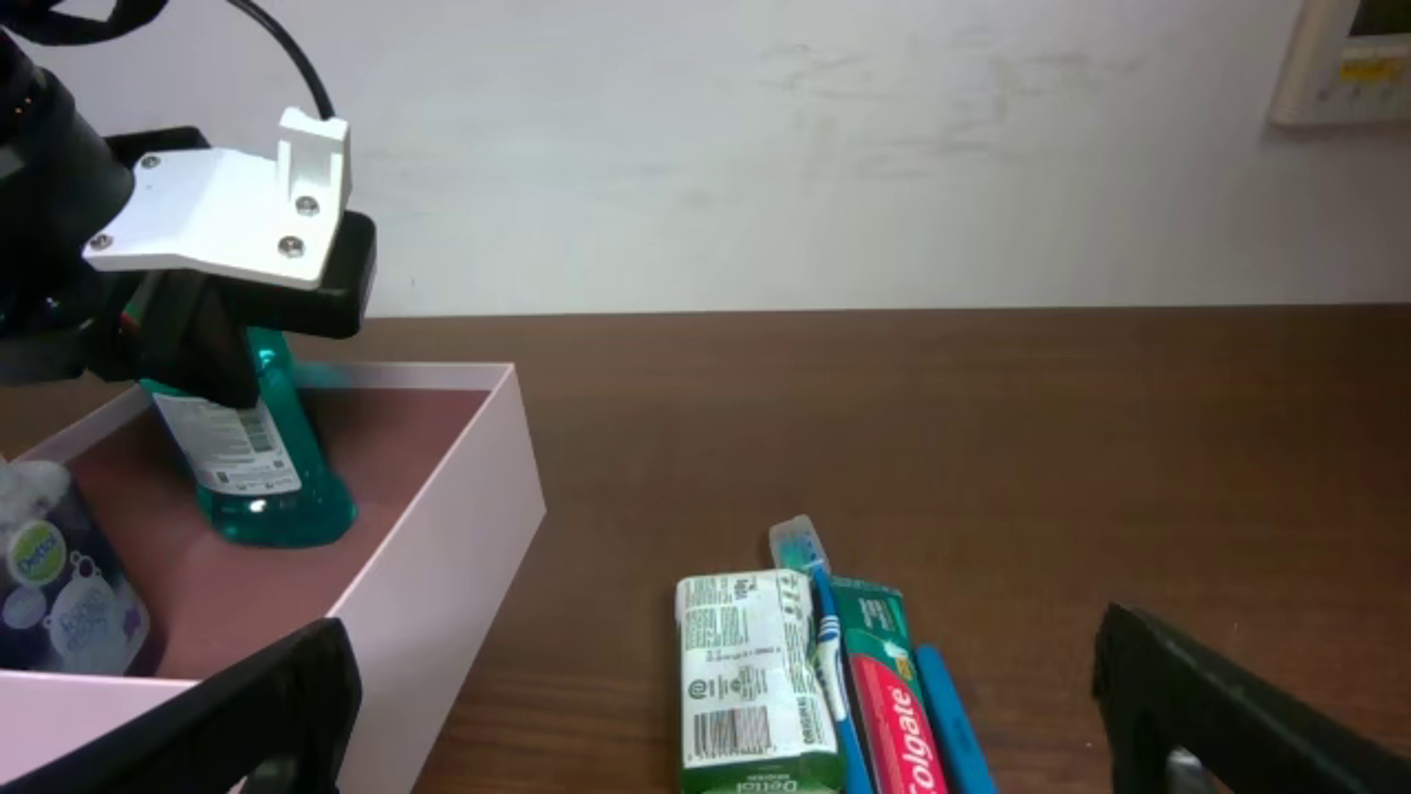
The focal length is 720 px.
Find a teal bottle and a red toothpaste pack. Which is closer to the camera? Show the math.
Teal bottle: at (272, 495), depth ≈ 35.8 cm
Red toothpaste pack: at (905, 757), depth ≈ 24.1 cm
Comparison: 24.1 < 35.8
Closer to the camera: red toothpaste pack
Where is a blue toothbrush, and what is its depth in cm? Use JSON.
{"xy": [796, 543], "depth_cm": 34.5}
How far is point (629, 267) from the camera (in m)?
0.625
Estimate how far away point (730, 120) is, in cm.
55.3
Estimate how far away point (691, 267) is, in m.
0.619
